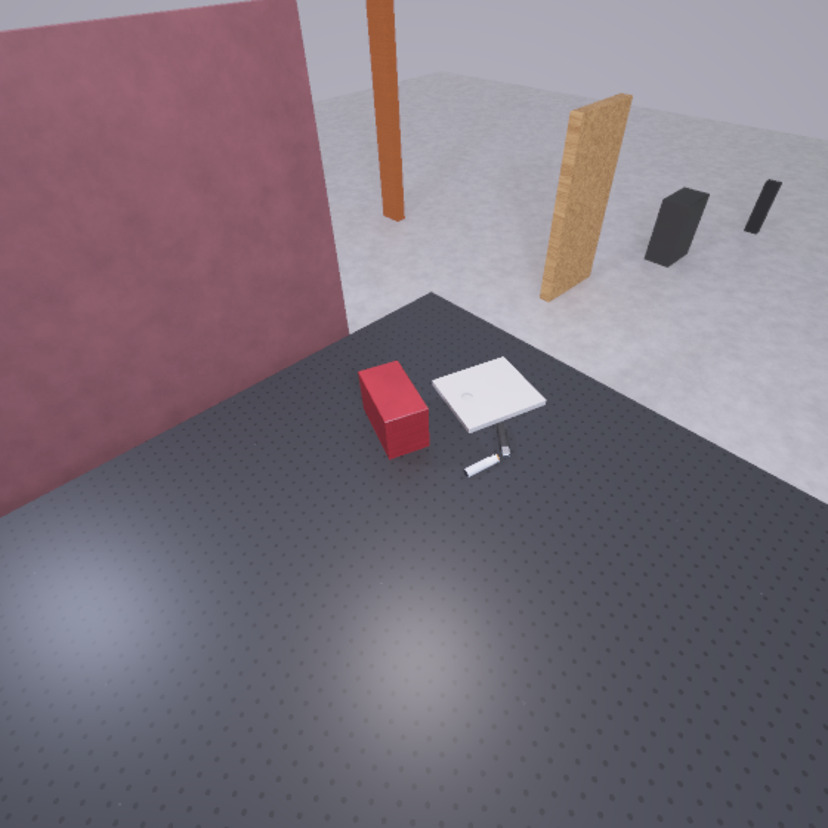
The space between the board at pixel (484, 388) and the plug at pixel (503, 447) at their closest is 0.008 m.
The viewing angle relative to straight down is 45 deg.
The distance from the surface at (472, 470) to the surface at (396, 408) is 0.111 m.
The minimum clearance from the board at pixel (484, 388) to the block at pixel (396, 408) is 0.049 m.
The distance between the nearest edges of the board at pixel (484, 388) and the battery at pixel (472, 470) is 0.047 m.
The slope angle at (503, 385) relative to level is 0 deg.
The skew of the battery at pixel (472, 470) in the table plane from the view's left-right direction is 30 deg.
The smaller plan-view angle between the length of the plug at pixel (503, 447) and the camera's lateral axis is 89 deg.
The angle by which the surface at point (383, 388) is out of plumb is 90 deg.
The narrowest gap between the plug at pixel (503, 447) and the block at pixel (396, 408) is 0.084 m.
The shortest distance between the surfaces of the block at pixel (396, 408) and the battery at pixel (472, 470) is 0.057 m.
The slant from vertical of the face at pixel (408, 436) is 0 deg.
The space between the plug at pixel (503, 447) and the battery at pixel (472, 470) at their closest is 0.007 m.
